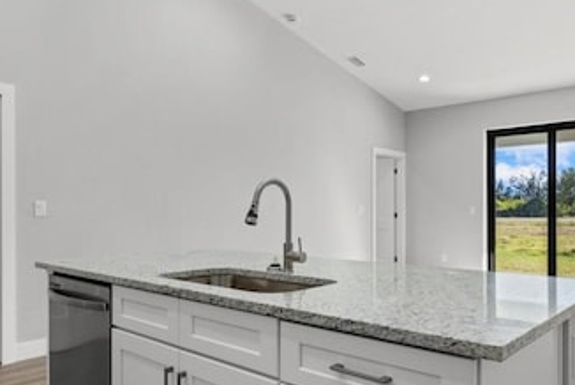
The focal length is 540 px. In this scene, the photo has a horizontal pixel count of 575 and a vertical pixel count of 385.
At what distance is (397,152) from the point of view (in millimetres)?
7822

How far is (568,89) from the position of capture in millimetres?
6508

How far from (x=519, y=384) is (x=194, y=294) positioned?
91cm

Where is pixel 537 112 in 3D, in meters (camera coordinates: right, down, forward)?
(3.14, -1.00, 6.76)

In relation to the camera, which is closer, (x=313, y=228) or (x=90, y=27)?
(x=90, y=27)

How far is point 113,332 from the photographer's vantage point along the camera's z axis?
6.49ft

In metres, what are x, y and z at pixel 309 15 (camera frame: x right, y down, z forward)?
(0.24, -1.86, 5.75)

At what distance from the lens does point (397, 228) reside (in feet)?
26.1

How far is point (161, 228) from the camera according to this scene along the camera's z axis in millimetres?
4788

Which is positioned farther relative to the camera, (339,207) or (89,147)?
(339,207)

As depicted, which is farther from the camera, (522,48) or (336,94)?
(336,94)

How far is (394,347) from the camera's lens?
1104 millimetres

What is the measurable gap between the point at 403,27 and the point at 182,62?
7.40 feet

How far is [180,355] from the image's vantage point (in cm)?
166

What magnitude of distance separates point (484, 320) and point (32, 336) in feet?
12.2

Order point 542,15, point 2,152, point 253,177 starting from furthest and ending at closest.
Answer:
point 253,177 → point 542,15 → point 2,152

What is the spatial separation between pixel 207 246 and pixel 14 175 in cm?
190

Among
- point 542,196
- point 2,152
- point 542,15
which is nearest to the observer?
point 2,152

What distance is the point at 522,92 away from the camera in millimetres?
6827

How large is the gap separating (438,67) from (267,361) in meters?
5.62

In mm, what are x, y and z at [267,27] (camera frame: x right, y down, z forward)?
(-216, -1783, 5927)

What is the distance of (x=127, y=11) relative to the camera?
4602mm

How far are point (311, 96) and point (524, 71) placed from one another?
243 centimetres
